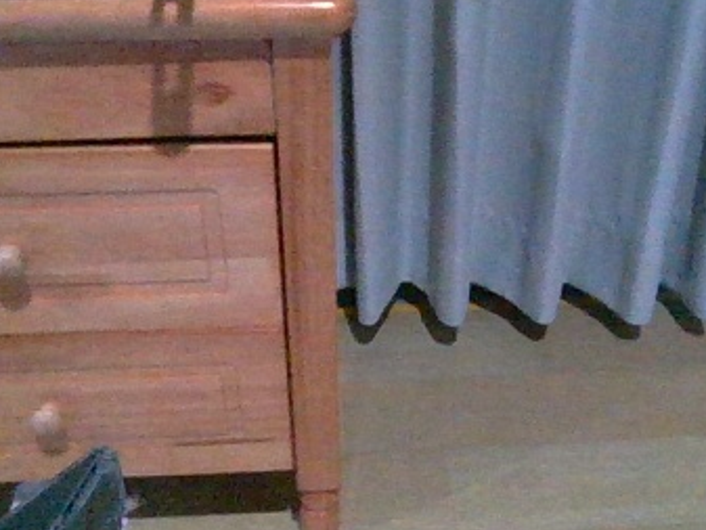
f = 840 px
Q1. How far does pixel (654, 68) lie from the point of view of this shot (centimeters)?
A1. The depth of pixel (654, 68) is 87.2 cm.

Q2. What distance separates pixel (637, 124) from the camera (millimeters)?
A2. Looking through the camera, pixel (637, 124) is about 903 mm away.

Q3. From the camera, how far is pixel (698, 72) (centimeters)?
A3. The distance from the camera to pixel (698, 72) is 85.8 cm.

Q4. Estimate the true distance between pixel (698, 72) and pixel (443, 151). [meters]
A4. The distance of pixel (698, 72) from pixel (443, 151) is about 0.278 m.

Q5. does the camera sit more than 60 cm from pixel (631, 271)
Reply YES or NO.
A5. YES

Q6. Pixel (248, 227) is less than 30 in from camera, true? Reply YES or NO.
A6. YES

